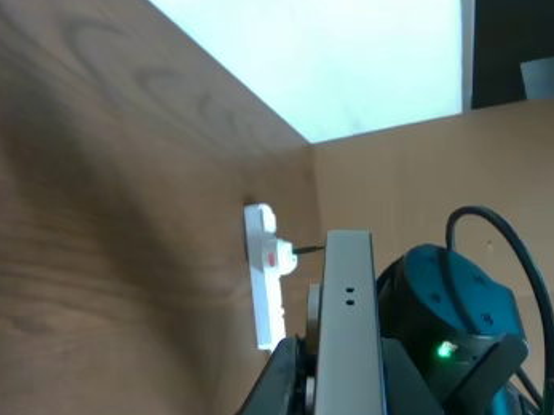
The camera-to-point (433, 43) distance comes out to 30.9 inches.
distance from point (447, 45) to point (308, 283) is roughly 20.8 inches
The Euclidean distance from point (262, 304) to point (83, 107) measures 15.4 inches.
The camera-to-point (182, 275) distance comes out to 23.5 inches.
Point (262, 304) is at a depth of 30.0 inches.
